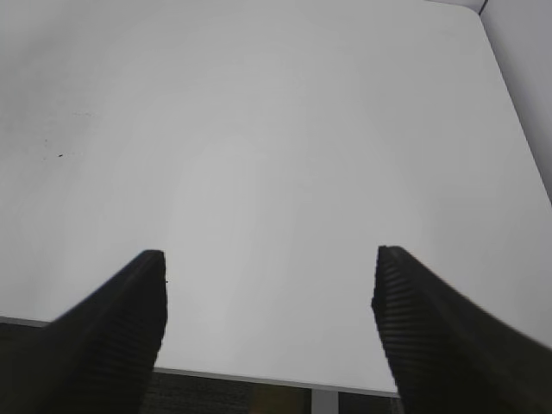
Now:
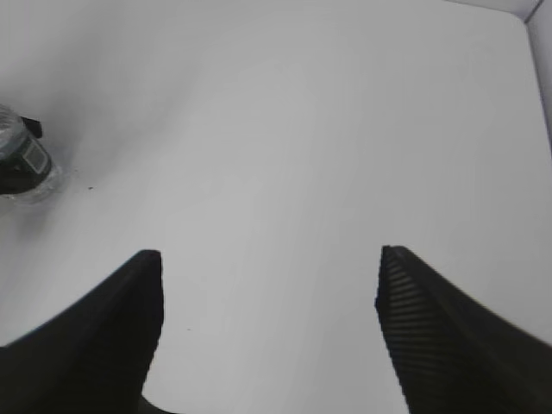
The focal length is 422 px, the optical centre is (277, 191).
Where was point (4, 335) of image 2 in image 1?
out of view
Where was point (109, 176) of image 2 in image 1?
[81, 144]
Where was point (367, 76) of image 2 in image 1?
[338, 56]
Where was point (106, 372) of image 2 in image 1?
on the gripper
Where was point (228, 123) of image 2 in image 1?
[204, 97]
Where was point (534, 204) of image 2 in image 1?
[511, 158]
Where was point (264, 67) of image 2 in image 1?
[237, 50]
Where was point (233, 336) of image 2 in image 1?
[220, 290]
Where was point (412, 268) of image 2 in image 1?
on the gripper
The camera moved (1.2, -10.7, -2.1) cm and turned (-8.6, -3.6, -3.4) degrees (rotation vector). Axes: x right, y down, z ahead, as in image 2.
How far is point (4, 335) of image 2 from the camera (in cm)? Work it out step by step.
Match in image 1: out of view, so can't triangulate
Depth ≈ 37.6 cm
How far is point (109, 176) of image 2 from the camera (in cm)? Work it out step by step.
Match in image 1: (81, 144)
Lens distortion: small
Corrected for the turn = (81, 144) rotated by (8.6, 3.6, 3.4) degrees = (112, 70)
Shift in y = 70 − 176 = -106 px
Pixels from centre = 70 − 191 = -121 px
Depth = (focal length × move down − pixels from centre × move ahead) ÷ shift = (422 × (-10.7) − (-121) × (-2.1)) ÷ (-106) = (-4515.4 − 254.1) ÷ (-106) = -4769.5 ÷ (-106) = 45.0 cm
